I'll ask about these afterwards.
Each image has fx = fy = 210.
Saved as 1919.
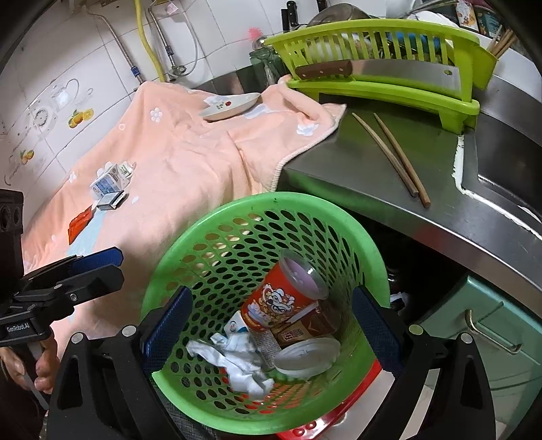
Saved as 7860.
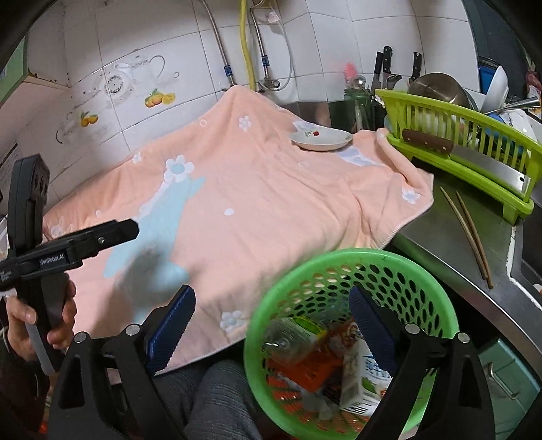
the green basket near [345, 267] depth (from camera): 12 inches
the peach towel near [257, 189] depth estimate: 16 inches
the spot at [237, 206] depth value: 15 inches
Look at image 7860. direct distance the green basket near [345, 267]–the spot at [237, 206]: 9 inches
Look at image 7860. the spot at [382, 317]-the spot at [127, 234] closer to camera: the spot at [382, 317]
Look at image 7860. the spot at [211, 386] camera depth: 10 inches
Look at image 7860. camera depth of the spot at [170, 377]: 11 inches
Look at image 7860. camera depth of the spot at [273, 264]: 11 inches
